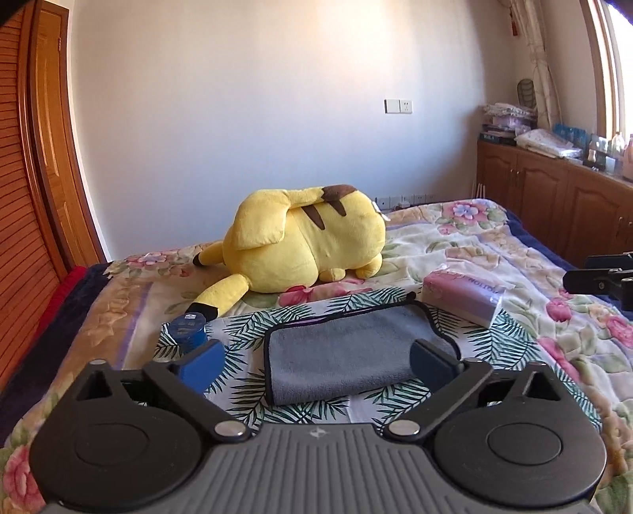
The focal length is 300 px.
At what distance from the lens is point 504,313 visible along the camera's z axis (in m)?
0.473

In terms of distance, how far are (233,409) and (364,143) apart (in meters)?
1.463

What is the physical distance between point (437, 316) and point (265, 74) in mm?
1377

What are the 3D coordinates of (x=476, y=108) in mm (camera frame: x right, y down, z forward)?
(962, -1014, 1409)

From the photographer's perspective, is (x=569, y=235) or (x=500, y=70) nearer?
(x=569, y=235)

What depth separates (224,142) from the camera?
1346 mm

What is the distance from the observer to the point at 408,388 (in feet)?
1.201

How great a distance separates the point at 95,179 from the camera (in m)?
1.260

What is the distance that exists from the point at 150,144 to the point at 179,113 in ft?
0.742

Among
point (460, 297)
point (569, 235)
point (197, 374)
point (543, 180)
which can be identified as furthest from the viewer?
point (543, 180)

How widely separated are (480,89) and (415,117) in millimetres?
528

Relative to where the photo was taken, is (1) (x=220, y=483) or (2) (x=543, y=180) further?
(2) (x=543, y=180)

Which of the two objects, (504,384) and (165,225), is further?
(165,225)

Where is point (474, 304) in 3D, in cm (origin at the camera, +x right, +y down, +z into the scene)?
(26.3, 5.3, 45.1)

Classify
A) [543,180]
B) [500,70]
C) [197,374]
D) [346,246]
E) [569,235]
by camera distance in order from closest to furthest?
[197,374] < [346,246] < [569,235] < [543,180] < [500,70]

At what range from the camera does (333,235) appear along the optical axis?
0.624 metres

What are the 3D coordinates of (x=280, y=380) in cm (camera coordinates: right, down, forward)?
(-5.1, 14.1, 36.7)

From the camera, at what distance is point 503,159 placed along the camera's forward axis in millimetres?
1335

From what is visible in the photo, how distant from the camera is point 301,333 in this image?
475 mm

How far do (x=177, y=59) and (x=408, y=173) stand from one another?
1430 millimetres

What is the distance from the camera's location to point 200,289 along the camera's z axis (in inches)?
26.13

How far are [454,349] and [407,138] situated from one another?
142.9 centimetres

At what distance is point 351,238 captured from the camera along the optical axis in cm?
62.6
